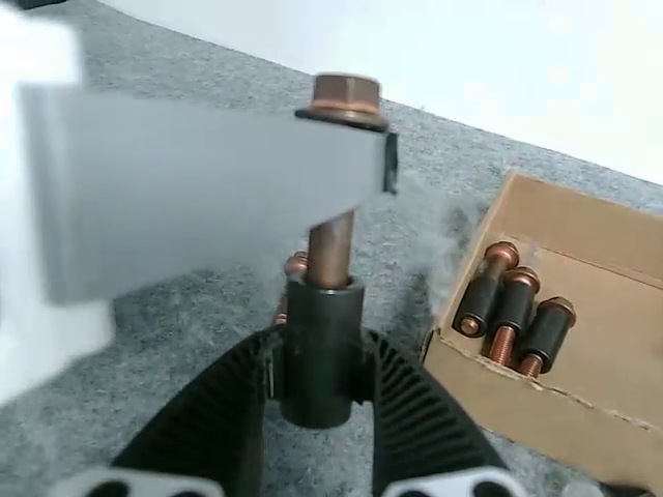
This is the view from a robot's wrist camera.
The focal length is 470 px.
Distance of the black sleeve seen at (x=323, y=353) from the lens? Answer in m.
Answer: 0.112
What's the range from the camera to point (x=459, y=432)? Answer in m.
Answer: 0.088
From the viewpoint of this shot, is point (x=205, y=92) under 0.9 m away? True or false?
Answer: true
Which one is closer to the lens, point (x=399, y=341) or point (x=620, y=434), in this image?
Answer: point (x=620, y=434)
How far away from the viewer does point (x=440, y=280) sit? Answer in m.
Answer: 0.294
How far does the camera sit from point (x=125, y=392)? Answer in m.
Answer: 0.213
